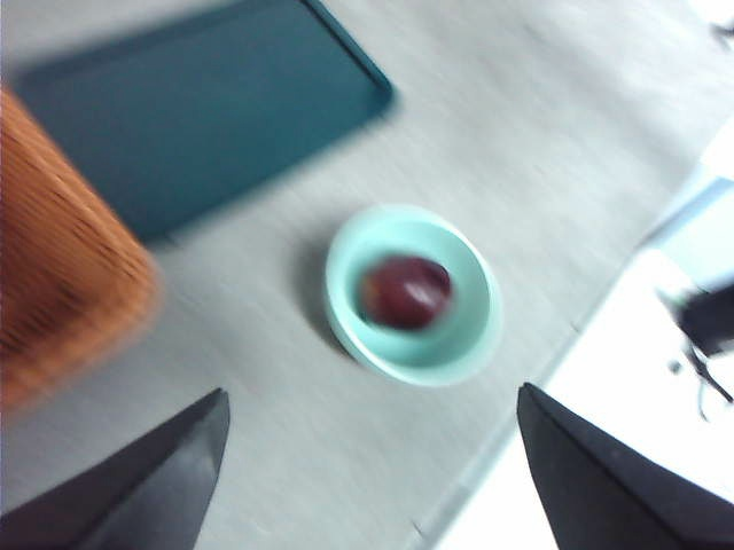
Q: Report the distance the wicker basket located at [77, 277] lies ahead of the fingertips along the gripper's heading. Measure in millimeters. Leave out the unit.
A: 169
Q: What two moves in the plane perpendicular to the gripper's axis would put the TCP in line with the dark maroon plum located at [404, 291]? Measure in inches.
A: right: 0.7 and down: 2.2
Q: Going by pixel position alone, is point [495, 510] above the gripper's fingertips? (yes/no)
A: No
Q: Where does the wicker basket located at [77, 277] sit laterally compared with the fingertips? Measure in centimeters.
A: left: 16.8
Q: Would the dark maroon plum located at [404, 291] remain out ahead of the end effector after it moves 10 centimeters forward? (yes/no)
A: Yes
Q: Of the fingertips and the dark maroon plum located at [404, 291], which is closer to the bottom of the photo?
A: The fingertips
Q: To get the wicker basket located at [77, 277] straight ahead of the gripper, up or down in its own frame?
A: down
